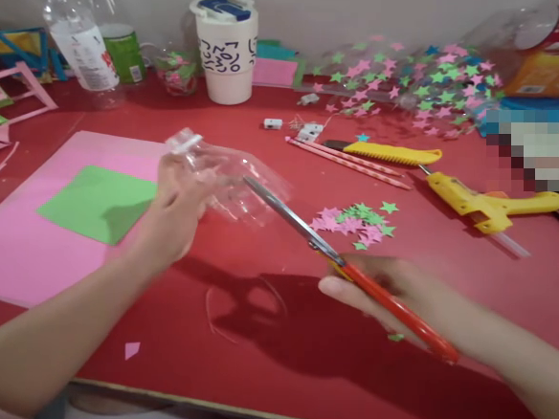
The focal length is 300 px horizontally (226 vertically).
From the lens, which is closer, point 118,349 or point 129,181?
point 118,349

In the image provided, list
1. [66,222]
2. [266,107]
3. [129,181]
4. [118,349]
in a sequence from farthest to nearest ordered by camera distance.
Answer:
[266,107]
[129,181]
[66,222]
[118,349]

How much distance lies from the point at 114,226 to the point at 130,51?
1.161 ft

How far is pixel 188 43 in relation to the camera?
454 millimetres

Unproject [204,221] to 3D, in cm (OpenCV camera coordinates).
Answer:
(-9.1, 1.9, 35.9)

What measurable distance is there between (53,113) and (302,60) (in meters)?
0.440

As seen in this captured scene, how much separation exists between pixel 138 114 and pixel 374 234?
0.424 meters

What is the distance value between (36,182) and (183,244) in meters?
0.280

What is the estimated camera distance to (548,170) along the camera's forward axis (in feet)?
1.505

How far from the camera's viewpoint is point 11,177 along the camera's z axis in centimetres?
35.5

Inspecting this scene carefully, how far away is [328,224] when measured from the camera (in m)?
0.368

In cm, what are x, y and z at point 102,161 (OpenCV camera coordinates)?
(-25.1, -9.0, 38.5)

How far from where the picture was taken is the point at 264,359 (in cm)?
28.3

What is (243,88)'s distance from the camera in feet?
1.510

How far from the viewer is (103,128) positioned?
0.425 metres

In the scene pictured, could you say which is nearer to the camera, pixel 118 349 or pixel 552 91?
pixel 118 349

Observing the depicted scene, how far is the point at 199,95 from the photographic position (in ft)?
1.635

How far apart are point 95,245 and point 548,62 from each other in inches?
26.13

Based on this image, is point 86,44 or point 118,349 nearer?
point 118,349

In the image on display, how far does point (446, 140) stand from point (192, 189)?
40.5 cm

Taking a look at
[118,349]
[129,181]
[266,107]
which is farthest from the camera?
[266,107]

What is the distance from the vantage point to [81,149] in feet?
1.292

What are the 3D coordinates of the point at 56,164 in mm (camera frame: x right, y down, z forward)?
(-316, -84, 375)
